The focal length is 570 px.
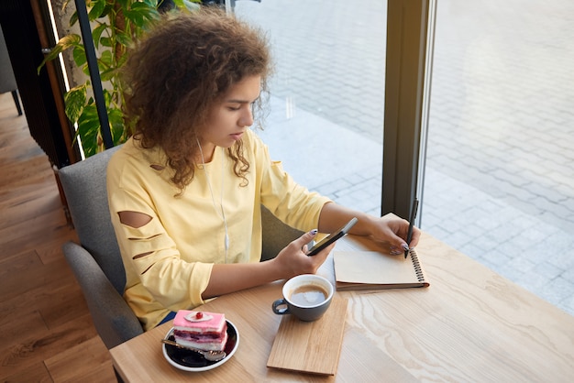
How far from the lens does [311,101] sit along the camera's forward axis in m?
2.59

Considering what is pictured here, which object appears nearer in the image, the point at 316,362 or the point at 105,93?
the point at 316,362

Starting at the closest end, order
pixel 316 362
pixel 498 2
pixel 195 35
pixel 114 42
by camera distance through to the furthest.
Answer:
pixel 316 362, pixel 195 35, pixel 498 2, pixel 114 42

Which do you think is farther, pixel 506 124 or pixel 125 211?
pixel 506 124

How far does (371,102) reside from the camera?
207cm

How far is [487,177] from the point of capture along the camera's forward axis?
1.75 m

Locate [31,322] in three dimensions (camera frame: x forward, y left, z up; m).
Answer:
(2.29, 1.03, -0.53)

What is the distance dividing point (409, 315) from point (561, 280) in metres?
0.74

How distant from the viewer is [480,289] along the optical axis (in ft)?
3.80

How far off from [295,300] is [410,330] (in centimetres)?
22

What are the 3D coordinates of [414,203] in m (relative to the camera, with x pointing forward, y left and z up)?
(1.22, -0.28, -0.03)

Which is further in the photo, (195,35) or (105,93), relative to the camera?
(105,93)

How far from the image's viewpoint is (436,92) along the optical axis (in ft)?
5.47

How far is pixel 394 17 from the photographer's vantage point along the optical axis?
1.54 m

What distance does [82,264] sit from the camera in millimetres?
1357

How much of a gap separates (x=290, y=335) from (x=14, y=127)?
3.98m

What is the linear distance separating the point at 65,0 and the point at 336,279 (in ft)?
6.84

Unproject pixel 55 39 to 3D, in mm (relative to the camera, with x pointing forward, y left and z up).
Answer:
(2699, 1103, 723)

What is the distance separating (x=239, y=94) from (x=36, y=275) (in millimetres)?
1819

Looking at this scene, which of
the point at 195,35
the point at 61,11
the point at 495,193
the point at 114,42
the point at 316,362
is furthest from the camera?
the point at 61,11

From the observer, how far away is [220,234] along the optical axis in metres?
1.38

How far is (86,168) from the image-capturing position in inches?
56.9

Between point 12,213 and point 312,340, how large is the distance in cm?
260
